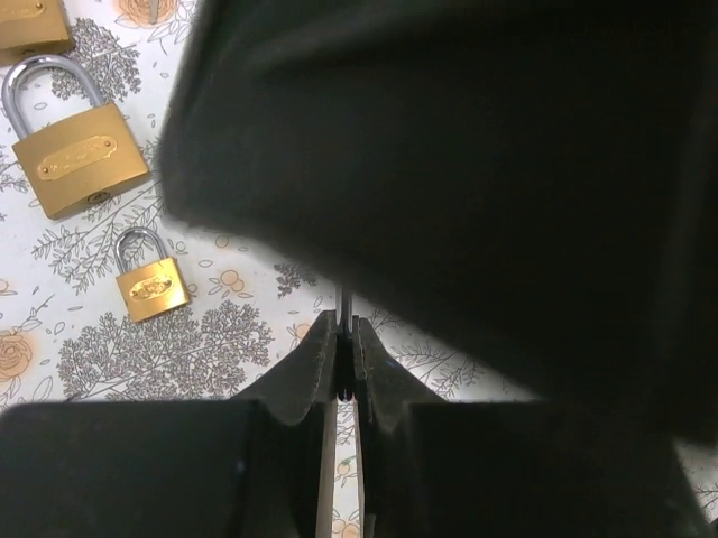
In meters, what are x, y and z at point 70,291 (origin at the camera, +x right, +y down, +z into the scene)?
(-0.177, 0.012, 0.275)

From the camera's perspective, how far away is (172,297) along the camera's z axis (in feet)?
0.893

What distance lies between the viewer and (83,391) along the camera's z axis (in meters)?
0.271

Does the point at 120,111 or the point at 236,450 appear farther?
the point at 120,111

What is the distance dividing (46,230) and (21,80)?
100 mm

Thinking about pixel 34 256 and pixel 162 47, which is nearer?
pixel 34 256

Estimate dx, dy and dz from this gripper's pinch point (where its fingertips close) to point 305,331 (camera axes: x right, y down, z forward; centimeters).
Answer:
(-2.8, 2.0, 14.2)

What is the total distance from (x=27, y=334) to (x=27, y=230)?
66 mm

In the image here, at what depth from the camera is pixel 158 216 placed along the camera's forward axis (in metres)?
0.286

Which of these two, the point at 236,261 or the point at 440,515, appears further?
the point at 236,261

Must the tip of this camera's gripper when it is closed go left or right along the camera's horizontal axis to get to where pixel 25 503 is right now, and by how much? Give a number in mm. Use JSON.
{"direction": "left", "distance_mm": 21}

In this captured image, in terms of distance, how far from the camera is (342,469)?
287 millimetres

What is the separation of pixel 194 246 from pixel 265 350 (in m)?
0.082

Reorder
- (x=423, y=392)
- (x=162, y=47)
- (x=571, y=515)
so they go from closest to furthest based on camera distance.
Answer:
(x=571, y=515) → (x=423, y=392) → (x=162, y=47)

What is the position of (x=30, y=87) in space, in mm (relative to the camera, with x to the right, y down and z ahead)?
(-208, -120, 282)

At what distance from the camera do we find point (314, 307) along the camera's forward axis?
293mm

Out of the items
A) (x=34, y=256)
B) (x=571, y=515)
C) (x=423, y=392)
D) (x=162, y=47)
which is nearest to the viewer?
(x=571, y=515)

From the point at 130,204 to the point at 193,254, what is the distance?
5.2 centimetres

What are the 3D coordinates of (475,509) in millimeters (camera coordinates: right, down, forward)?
(9, 16, 30)

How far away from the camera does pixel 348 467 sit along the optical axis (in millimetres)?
287

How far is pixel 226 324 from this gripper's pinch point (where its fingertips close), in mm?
158

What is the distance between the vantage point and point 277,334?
289 millimetres

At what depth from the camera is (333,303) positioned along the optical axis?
0.963 ft

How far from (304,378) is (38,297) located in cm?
26.0

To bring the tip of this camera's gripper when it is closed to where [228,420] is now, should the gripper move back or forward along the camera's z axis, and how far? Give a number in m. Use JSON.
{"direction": "back", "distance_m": 0.110}

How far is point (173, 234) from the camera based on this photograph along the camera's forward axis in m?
0.286

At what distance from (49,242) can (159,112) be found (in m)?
0.109
